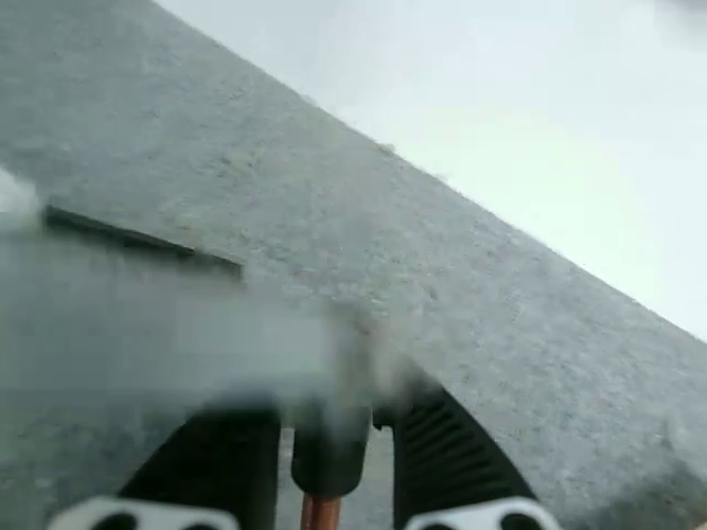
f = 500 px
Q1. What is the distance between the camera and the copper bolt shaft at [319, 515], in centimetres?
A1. Roughly 12.1 cm.

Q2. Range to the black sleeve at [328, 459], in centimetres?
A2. Roughly 11.6 cm.

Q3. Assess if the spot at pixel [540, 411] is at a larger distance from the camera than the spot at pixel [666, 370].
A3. No.

